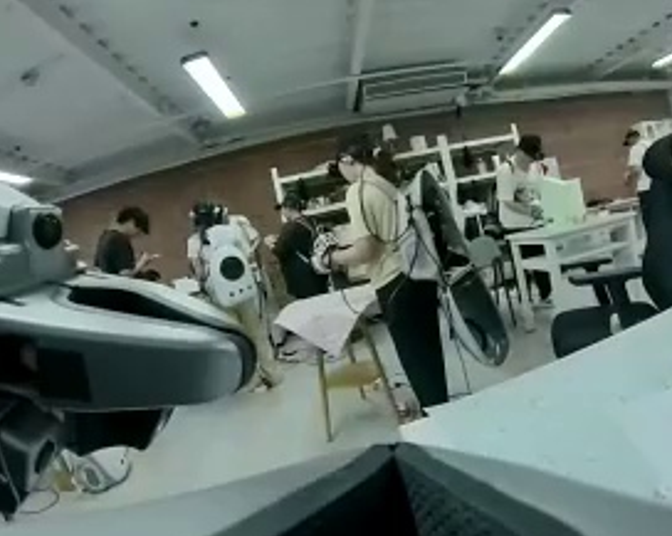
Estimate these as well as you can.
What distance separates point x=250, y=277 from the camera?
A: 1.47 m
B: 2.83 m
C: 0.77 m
B
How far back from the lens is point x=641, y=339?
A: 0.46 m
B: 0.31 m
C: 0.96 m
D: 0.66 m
A
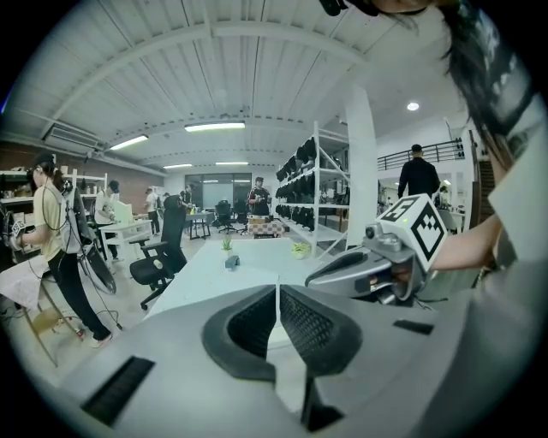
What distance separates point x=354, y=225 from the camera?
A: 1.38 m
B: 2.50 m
A
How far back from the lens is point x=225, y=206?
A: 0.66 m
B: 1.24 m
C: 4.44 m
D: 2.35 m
C
